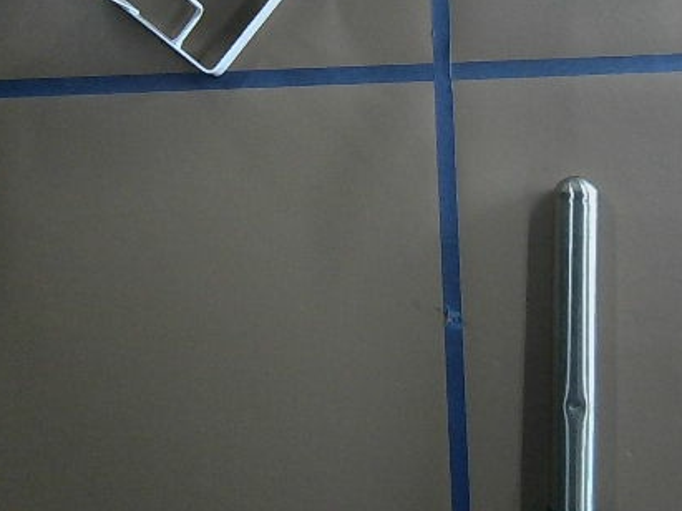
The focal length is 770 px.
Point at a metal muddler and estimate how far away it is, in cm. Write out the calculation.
Pixel: (571, 510)
Endpoints: (553, 358), (594, 358)
Size in pixels = 594 - 553 = 41 px
Actual size: about 2.1 cm
Distance from the camera = focal length * actual size / size in pixels = 770 * 2.1 / 41 = 39.4 cm
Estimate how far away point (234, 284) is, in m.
0.415
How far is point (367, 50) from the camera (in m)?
0.421
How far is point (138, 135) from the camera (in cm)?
41.6
